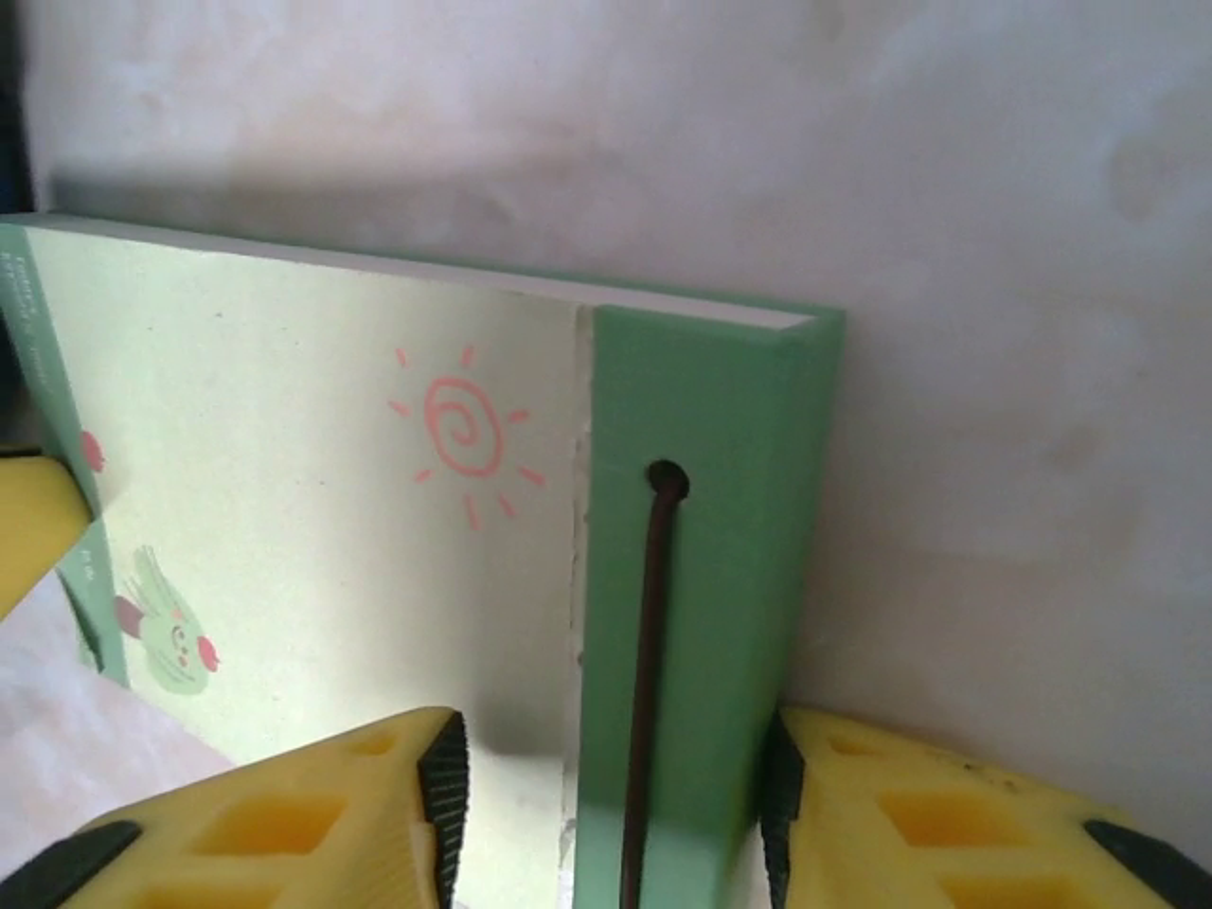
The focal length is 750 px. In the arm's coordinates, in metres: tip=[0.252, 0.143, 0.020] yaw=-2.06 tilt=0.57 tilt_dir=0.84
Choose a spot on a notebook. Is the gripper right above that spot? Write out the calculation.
Notebook: at (341, 474)
Going straight down, the gripper lands at: (611, 744)
Offset right in the picture ≈ -0.036 m
Offset up in the picture ≈ 0.031 m
Picture right, in the arm's axes = (cos(yaw), sin(yaw)) = (cos(-2.06), sin(-2.06)) = (-0.470, -0.883)
Picture up, in the arm's axes = (-sin(yaw), cos(yaw)) = (0.883, -0.470)
Move = offset right × picture right + offset up × picture up = -0.036 × (-0.470, -0.883) + 0.031 × (0.883, -0.470) = (0.044, 0.017) m
Target = tip + move = (0.252, 0.143) + (0.044, 0.017) = (0.296, 0.160) m
Distance to move = √(0.044² + 0.017²) = 0.047 m
Lined up (within 0.02 m)? 0.047 ≥ 0.02, so no
